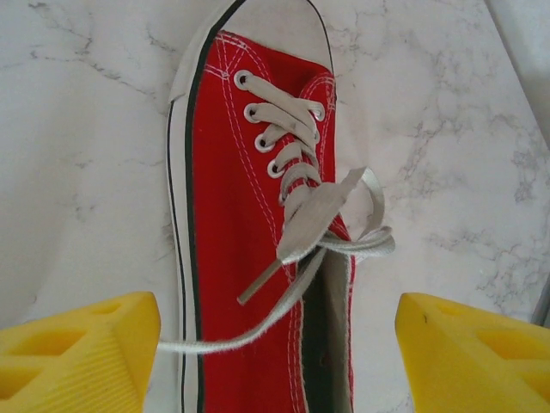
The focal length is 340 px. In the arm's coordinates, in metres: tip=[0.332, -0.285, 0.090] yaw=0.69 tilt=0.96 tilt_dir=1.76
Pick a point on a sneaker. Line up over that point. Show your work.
Sneaker: at (268, 254)
Where the gripper would land: (214, 307)
Offset right in the image ≈ 0.019 m
Offset up in the image ≈ 0.021 m
Image right, in the arm's axes = (cos(yaw), sin(yaw)) = (cos(0.69), sin(0.69)) = (0.771, 0.637)
Image up, in the arm's axes = (-sin(yaw), cos(yaw)) = (-0.637, 0.771)
Move = offset right × image right + offset up × image up = 0.019 × (0.771, 0.637) + 0.021 × (-0.637, 0.771) = (0.001, 0.028) m
New position = tip + move = (0.332, -0.285) + (0.001, 0.028) = (0.333, -0.257) m
Length of the move = √(0.001² + 0.028²) = 0.028 m
Lined up to begin with (within 0.02 m)? 0.028 ≥ 0.02, so no
